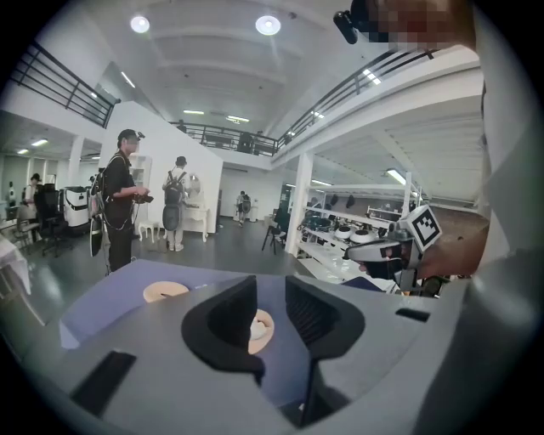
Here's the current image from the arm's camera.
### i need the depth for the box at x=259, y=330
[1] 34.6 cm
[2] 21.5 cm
[1] 34.6 cm

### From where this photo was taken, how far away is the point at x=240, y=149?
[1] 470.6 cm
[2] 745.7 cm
[1] 470.6 cm

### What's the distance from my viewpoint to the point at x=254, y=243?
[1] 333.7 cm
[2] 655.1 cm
[1] 333.7 cm

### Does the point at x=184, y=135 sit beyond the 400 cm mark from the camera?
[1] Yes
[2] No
[2] No

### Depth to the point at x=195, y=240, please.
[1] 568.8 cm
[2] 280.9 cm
[2] 280.9 cm

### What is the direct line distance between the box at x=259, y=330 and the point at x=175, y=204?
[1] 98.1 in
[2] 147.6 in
[1] 98.1 in

